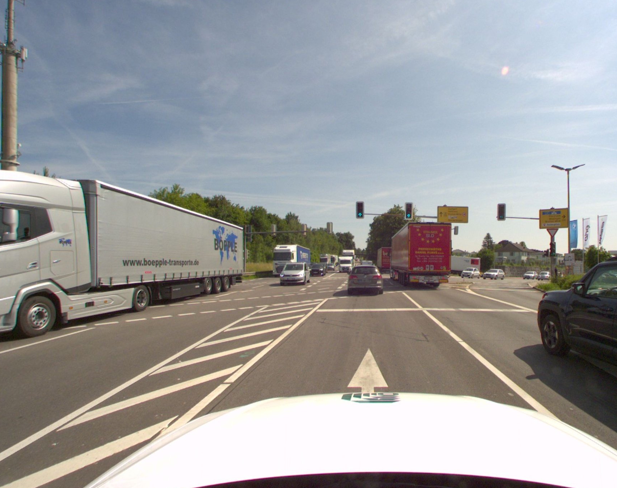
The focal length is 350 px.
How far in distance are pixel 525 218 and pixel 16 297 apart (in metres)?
29.2

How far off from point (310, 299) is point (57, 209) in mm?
8879

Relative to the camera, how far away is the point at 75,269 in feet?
34.1

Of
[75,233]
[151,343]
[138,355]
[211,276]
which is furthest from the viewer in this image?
[211,276]

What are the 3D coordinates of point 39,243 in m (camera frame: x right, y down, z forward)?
(-5.95, 0.02, 9.05)

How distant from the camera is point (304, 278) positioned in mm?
26169

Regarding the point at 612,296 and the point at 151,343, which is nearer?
the point at 612,296

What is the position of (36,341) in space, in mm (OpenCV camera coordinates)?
(-5786, 2122, 8616)

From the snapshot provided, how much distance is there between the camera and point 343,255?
5857 centimetres

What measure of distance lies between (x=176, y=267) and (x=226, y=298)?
2.81 meters

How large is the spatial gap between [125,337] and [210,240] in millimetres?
10979

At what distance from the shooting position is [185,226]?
1656 centimetres

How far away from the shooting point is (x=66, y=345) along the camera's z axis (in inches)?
311

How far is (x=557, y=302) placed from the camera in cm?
501

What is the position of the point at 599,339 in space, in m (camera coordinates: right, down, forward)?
(3.87, 1.24, 4.03)

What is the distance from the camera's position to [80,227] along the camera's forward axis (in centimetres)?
1067

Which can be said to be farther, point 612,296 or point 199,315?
point 199,315

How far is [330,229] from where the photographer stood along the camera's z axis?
38.6m

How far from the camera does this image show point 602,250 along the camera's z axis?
38422mm

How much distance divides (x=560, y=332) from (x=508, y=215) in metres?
24.0

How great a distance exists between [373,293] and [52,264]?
12070 millimetres

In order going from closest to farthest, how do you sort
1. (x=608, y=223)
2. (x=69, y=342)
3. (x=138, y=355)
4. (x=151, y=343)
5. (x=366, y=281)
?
(x=138, y=355) → (x=151, y=343) → (x=69, y=342) → (x=366, y=281) → (x=608, y=223)

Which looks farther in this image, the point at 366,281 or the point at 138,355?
the point at 366,281
